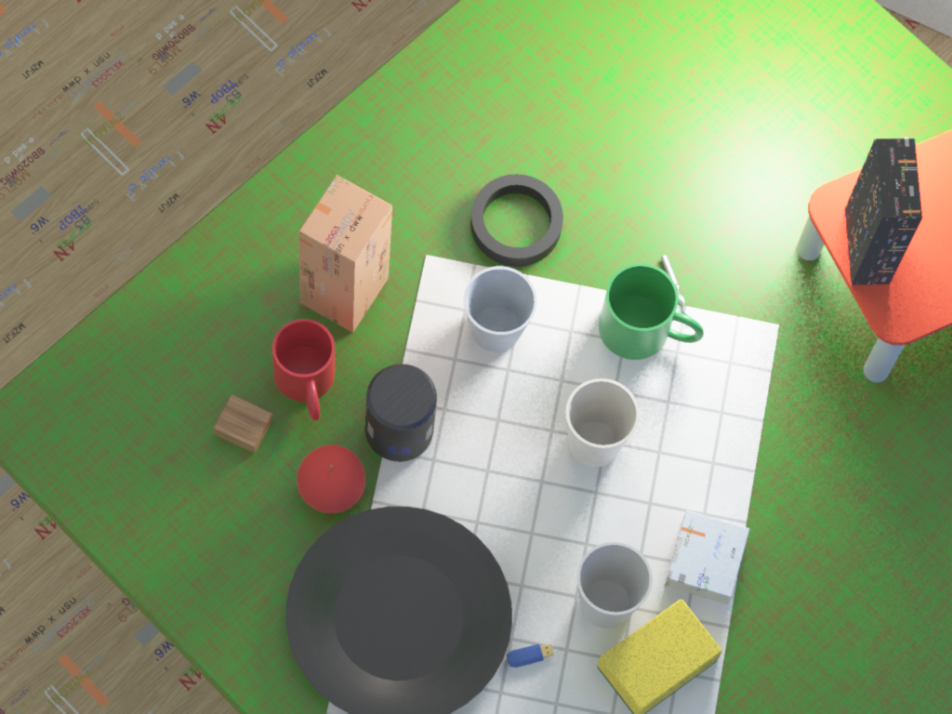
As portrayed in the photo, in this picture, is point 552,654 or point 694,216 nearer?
point 552,654

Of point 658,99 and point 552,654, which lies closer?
point 552,654

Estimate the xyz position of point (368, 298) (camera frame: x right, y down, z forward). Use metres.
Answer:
(-0.117, -0.063, 3.030)

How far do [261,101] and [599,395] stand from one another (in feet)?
3.66

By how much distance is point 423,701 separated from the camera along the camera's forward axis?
2.89 meters

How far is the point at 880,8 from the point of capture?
127.04 inches

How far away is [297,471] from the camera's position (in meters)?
2.95

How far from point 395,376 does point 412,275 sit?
7.79 inches

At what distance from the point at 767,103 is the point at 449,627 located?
721 millimetres

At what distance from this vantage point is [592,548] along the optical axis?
9.432ft

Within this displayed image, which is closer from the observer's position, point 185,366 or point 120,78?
point 185,366

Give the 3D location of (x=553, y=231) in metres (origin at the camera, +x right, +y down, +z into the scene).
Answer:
(0.086, -0.138, 3.078)

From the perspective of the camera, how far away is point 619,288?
3.04 meters

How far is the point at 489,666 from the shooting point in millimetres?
2903

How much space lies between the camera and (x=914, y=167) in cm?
281.5

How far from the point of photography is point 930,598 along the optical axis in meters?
2.97

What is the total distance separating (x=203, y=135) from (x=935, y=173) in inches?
49.19

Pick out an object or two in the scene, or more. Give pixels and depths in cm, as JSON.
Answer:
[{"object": "sponge", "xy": [659, 658], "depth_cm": 289.4}, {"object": "plate", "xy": [399, 613], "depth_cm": 293.1}]
